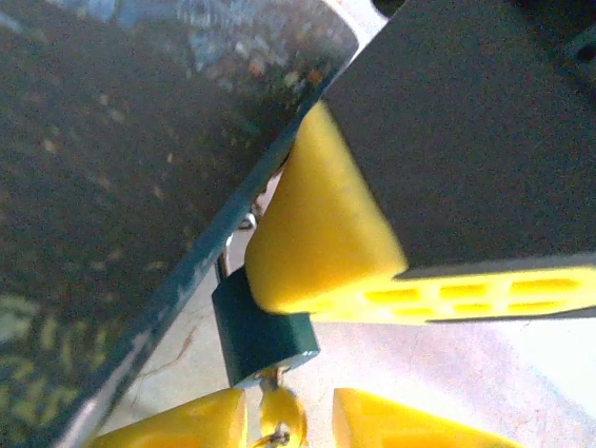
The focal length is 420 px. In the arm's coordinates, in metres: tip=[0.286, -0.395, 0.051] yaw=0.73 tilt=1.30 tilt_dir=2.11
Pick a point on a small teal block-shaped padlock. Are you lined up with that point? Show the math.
Small teal block-shaped padlock: at (261, 342)
Where the gripper would land, going straight down: (290, 410)
Error right in the image ~ -0.015 m
Error up in the image ~ 0.006 m
Image right, in the arm's axes = (cos(yaw), sin(yaw)) = (cos(0.73), sin(0.73)) = (0.745, 0.667)
Image up, in the arm's axes = (-sin(yaw), cos(yaw)) = (-0.667, 0.745)
Move = error right * image right + error up * image up = -0.015 * (0.745, 0.667) + 0.006 * (-0.667, 0.745) = (-0.015, -0.006) m
New position = tip + move = (0.286, -0.395) + (-0.015, -0.006) = (0.271, -0.401) m
Length of the move = sqrt((-0.015)**2 + (-0.006)**2) = 0.016 m
Lined up (within 0.02 m)? 0.016 < 0.02, so yes
